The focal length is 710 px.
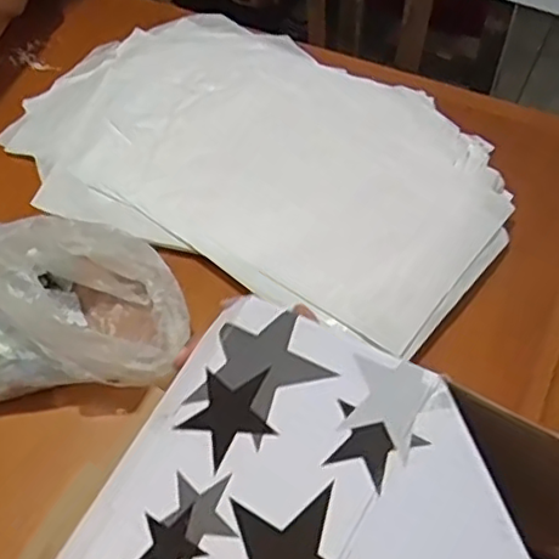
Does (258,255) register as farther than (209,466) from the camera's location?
Yes

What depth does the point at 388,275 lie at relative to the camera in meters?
0.662

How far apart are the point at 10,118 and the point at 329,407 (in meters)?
0.671

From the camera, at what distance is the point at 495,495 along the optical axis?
0.269 metres

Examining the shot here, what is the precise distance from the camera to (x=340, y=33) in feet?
6.045

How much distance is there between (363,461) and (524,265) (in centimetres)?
46.5

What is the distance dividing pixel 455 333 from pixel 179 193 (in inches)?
11.76

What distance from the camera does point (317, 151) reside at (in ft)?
2.432

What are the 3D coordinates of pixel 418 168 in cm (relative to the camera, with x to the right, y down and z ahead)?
(14.2, -11.5, 73.7)

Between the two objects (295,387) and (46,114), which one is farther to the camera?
(46,114)

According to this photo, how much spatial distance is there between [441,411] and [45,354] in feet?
1.252

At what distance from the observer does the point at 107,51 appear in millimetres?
875

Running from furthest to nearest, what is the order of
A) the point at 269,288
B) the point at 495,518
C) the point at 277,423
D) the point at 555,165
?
the point at 555,165 → the point at 269,288 → the point at 277,423 → the point at 495,518

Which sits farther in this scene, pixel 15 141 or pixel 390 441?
pixel 15 141

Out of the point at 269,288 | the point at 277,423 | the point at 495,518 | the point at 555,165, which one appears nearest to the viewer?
the point at 495,518

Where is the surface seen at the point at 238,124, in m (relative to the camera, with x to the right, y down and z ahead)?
(-0.044, -0.169, 0.767)

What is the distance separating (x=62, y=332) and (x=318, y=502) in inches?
13.31

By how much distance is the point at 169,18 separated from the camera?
3.041 ft

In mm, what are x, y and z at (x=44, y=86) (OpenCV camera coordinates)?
(-289, -237, 852)

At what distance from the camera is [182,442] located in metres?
0.318

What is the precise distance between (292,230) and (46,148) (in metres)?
0.294

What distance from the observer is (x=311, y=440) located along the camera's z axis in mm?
298

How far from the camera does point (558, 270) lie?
2.332 ft
